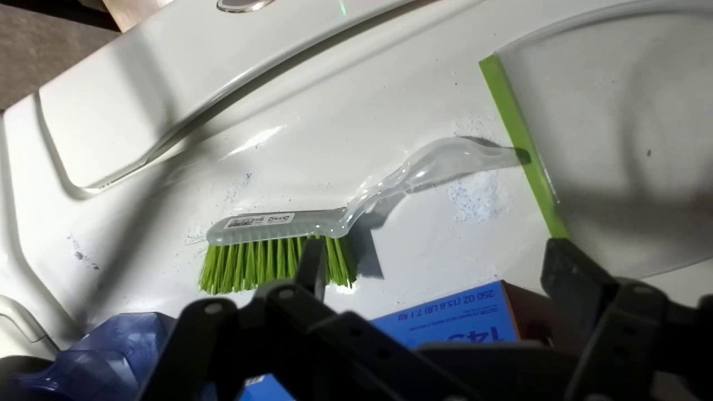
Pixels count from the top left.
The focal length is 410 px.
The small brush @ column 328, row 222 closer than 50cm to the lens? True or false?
true
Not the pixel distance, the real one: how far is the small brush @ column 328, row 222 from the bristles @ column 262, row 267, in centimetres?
Estimated: 7.3cm.
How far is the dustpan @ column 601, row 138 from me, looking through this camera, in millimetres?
It's 289mm away.
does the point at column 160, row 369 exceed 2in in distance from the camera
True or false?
true
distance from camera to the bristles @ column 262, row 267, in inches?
Around 13.5in.
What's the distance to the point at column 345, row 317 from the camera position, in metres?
The camera is 0.099m from the point at column 345, row 317.
